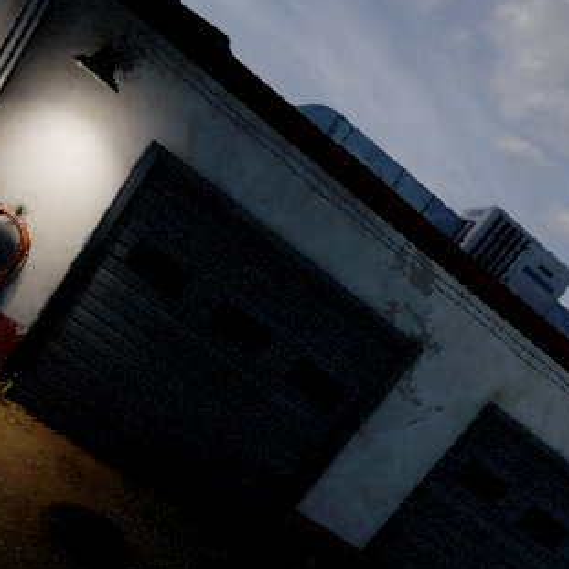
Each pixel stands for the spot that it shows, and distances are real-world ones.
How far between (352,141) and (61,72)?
3322mm

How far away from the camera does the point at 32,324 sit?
6.20m

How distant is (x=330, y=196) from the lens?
6352 mm

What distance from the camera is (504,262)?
7528 mm

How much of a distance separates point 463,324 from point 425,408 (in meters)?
1.03

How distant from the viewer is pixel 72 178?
20.1 ft

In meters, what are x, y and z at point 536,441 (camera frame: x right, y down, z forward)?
(3.04, 1.92, 6.89)

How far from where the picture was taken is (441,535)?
6.96 meters

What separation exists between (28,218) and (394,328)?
4031 mm

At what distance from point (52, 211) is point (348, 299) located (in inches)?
127

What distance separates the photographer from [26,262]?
615 centimetres

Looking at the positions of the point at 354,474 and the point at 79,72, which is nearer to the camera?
the point at 79,72

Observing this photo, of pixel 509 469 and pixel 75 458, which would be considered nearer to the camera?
pixel 75 458

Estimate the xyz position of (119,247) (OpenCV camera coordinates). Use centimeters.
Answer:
(-175, -34, 638)

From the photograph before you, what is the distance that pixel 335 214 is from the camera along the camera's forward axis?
6.37m

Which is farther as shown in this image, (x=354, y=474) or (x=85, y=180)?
(x=354, y=474)

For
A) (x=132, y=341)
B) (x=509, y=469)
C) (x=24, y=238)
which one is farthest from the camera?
(x=509, y=469)

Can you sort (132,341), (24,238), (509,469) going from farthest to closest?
(509,469) → (132,341) → (24,238)

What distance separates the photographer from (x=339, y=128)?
753 cm

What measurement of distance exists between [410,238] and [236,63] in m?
2.41

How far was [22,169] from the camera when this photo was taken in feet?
20.0

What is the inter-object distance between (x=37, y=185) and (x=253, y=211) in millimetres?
2169

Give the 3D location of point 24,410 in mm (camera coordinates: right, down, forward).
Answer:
(-2921, 1433, 6357)
